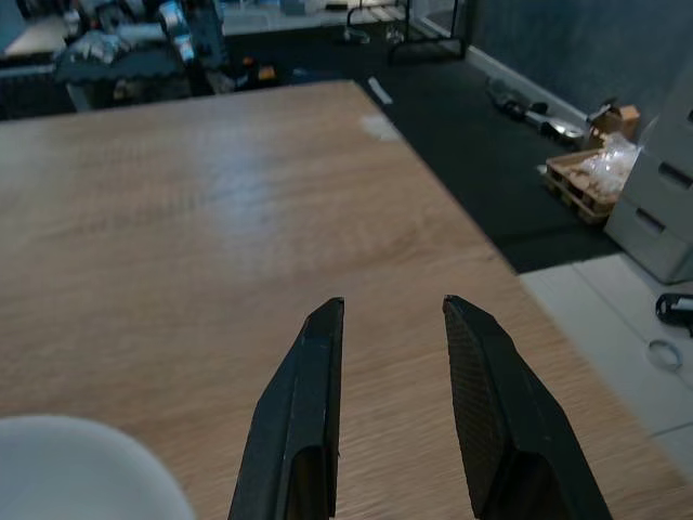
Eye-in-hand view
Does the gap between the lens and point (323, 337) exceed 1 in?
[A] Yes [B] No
[A] Yes
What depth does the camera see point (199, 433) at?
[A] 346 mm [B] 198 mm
[B] 198 mm
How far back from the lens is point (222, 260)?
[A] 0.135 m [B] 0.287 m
[B] 0.287 m
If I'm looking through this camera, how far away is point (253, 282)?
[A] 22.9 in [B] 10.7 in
[B] 10.7 in
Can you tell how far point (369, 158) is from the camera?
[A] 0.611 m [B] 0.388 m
[B] 0.388 m
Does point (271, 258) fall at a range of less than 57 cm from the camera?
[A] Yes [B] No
[A] Yes
